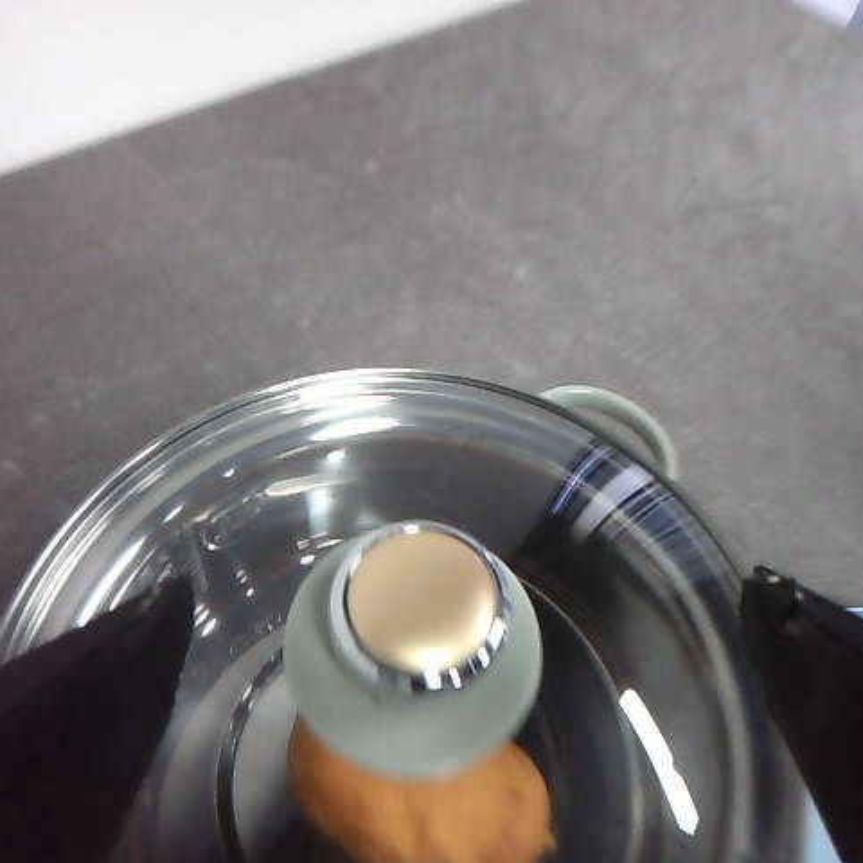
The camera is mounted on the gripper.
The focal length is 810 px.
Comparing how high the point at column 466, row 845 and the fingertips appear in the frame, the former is lower.
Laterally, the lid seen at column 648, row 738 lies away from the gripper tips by 0.068 m to the right.
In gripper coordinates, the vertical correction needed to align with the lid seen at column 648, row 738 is 0.148 m down.
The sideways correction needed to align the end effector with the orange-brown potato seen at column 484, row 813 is 0.004 m to the right.
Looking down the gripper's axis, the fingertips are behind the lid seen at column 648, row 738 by 0.139 m.
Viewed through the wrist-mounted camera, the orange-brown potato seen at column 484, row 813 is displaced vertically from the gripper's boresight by 0.134 m down.
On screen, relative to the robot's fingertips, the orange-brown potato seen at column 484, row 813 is lower.
